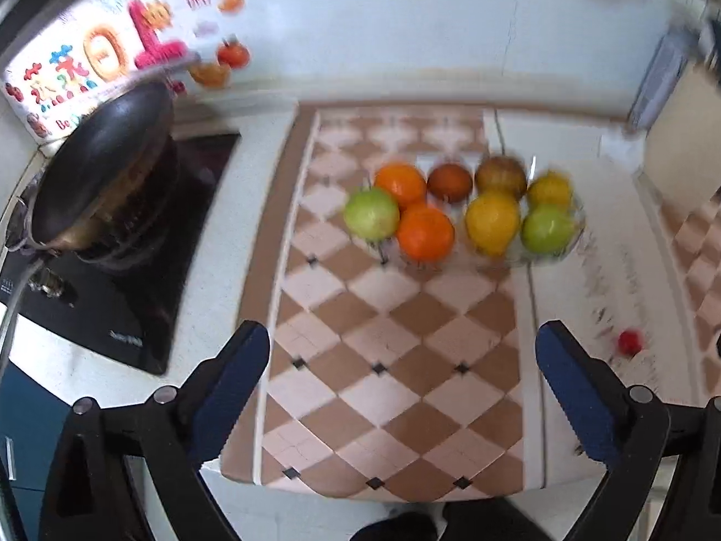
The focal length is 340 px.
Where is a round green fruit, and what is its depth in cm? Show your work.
Location: (372, 215)
Endpoints: (347, 202), (397, 227)
Apparent size = sqrt((397 - 347)^2 + (227 - 202)^2) = 56 px
True size: about 5.5 cm
Depth = focal length * true size / apparent size = 340 * 5.5 / 56 = 33.4 cm
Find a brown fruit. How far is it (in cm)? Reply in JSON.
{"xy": [500, 173], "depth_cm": 36.6}
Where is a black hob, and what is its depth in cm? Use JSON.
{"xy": [121, 314], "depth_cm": 33.3}
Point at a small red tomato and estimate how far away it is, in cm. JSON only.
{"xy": [234, 53], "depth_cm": 45.6}
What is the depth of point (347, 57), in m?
0.483
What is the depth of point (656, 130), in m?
0.395
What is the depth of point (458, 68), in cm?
49.8
